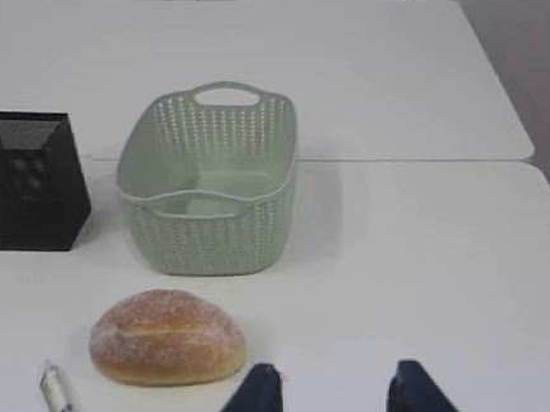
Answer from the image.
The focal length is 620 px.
<question>Before I do anything, I need to know how wide the bread at [162, 338] is.
[A] 6.9 cm
[B] 4.8 cm</question>
<answer>[A]</answer>
<question>real length of the bread at [162, 338]?
[A] 17.8 cm
[B] 11.0 cm</question>
<answer>[B]</answer>
<question>The bread at [162, 338] or the basket at [206, 172], farther from camera?
[A] the bread
[B] the basket</question>
<answer>[B]</answer>
